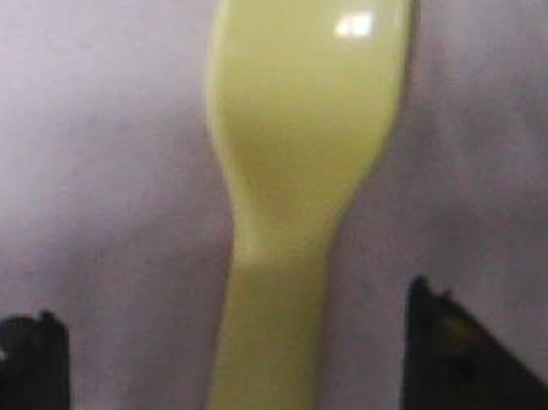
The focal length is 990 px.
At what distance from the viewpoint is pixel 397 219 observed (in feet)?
0.456

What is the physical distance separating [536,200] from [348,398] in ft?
0.122

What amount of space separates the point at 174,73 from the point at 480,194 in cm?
4.5

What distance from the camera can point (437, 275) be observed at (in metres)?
0.140

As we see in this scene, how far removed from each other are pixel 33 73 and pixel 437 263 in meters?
0.061

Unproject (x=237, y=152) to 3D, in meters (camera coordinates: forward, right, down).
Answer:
(0.133, -0.005, -0.007)

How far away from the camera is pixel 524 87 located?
0.131m

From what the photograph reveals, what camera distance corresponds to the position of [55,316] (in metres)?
0.141

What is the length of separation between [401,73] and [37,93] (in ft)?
0.163

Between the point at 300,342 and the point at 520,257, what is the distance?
3.1cm

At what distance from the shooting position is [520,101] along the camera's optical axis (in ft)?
0.432

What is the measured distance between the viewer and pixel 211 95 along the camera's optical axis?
0.134 metres

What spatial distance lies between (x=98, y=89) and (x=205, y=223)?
0.024m

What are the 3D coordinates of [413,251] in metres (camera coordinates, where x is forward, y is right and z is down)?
(0.140, 0.019, 0.006)

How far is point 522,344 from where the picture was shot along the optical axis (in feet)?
0.458

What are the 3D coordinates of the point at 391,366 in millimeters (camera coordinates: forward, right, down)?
(99, 11, 15)

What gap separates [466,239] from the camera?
0.139 metres

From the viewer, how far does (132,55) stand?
135 millimetres
